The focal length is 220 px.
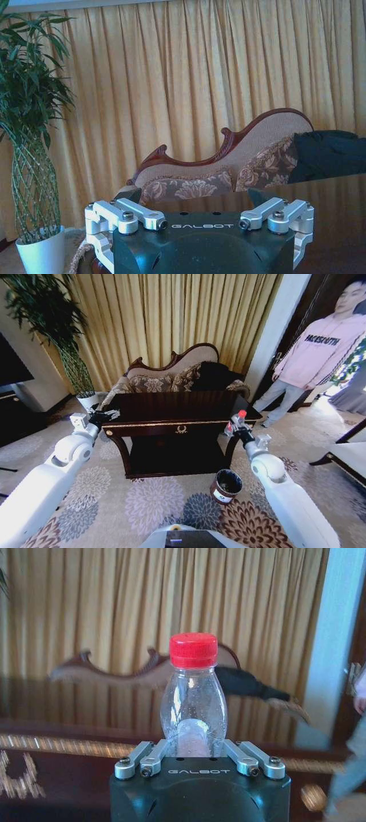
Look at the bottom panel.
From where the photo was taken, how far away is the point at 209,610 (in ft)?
8.08

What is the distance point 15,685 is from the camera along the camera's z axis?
63.4 cm

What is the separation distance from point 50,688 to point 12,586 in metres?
2.40

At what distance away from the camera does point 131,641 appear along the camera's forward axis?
244.3 centimetres

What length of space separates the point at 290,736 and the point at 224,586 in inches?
91.17

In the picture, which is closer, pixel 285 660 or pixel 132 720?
pixel 132 720

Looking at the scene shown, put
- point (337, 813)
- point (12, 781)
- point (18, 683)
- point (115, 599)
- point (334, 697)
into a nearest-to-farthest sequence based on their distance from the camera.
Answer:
point (12, 781), point (18, 683), point (337, 813), point (334, 697), point (115, 599)

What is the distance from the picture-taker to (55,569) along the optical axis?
7.536 feet

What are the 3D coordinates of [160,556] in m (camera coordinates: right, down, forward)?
(-0.204, -1.360, 2.326)

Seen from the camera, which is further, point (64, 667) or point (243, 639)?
point (243, 639)

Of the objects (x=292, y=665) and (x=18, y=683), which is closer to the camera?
(x=18, y=683)

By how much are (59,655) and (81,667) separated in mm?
734

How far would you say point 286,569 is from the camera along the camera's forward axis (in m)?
2.42

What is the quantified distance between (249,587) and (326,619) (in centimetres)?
85.4

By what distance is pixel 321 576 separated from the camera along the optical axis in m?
2.41

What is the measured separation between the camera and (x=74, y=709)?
1.560ft

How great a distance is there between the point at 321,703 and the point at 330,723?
0.672 ft

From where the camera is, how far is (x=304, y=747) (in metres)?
0.40

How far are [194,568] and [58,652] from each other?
1726 mm

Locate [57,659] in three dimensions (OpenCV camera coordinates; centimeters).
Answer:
(-135.0, -29.6, 244.2)

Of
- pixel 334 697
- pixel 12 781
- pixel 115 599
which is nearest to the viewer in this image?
pixel 12 781

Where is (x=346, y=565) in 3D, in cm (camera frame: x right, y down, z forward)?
(134.5, -99.0, 180.7)

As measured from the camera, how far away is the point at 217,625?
2.49 metres
